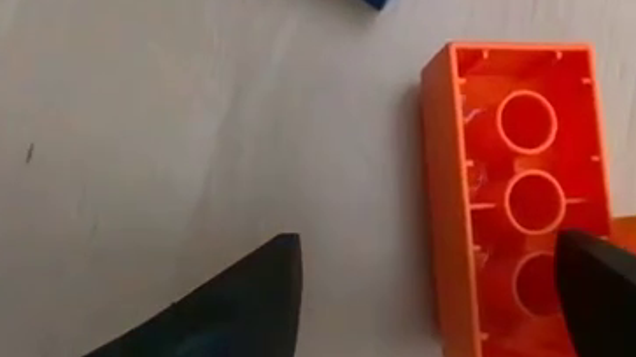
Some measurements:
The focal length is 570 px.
Need depth of the orange block at pixel (521, 207) from the camera. Roughly is fine. Reply in plain English.
The camera is 108 millimetres from the orange block at pixel (521, 207).
Need depth of point (475, 279) from the camera. Roughly is fine. Reply in plain English.
It's roughly 104 millimetres from the lens.
Taking depth into account, what's the distance between point (9, 9) and the orange block at pixel (521, 207)? Roughly is fine. Reply in plain English.
About 111 millimetres, straight-line.
Compared with point (494, 300), is point (628, 168) farther from the camera? Answer yes or no.
Yes
I want to know how far point (9, 9) is from the camera. Roughly is fine. Reply in plain English.
Depth: 121 millimetres.
What distance is point (531, 83) from the camera at? Roughly is fine. Reply in plain English.
Roughly 118 millimetres from the viewpoint.
What is the distance between the camera and point (515, 95)? Roughly is fine. Reply in plain English.
106 millimetres.
